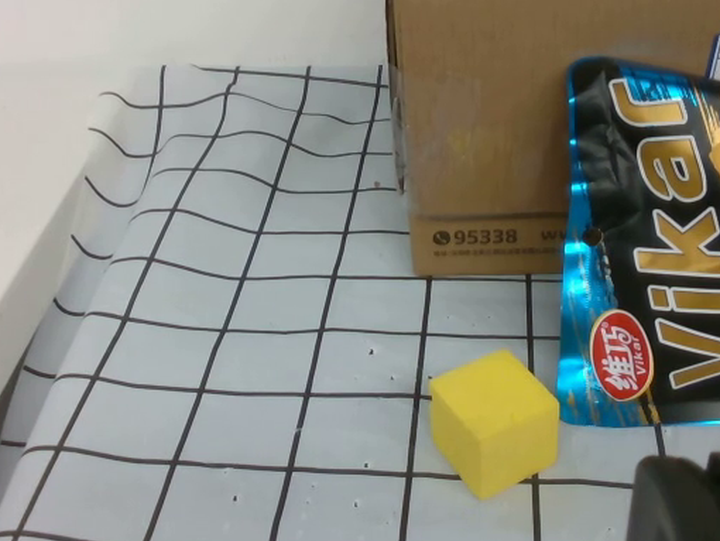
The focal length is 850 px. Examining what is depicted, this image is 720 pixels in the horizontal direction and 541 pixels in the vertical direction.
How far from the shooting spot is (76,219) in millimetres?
527

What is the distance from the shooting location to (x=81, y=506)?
35.1cm

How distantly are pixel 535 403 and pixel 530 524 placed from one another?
0.151ft

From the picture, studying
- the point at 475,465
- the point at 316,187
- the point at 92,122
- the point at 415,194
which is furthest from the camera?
the point at 92,122

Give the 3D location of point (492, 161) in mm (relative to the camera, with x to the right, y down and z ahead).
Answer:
(60, -49, 388)

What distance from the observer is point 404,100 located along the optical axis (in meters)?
0.376

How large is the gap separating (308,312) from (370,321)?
3.3cm

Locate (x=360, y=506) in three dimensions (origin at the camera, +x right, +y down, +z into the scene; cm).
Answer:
(0.0, 9.4, 33.7)

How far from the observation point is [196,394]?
1.298ft

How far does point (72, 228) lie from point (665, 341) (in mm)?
351

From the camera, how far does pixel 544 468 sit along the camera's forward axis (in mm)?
340

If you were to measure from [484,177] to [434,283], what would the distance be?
70 millimetres

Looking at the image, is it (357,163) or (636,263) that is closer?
(636,263)

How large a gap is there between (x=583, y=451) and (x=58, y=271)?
31.3 centimetres

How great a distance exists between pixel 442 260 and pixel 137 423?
0.167m

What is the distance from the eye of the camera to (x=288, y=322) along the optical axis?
1.412 feet

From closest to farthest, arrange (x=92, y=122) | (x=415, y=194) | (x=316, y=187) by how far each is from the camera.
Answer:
1. (x=415, y=194)
2. (x=316, y=187)
3. (x=92, y=122)

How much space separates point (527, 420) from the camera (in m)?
0.322

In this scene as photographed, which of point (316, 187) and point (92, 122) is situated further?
point (92, 122)

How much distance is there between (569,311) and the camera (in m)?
0.358

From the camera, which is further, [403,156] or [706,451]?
[403,156]

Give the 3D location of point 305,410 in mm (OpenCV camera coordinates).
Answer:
(-24, 63, 381)

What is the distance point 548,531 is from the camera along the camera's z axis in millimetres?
319
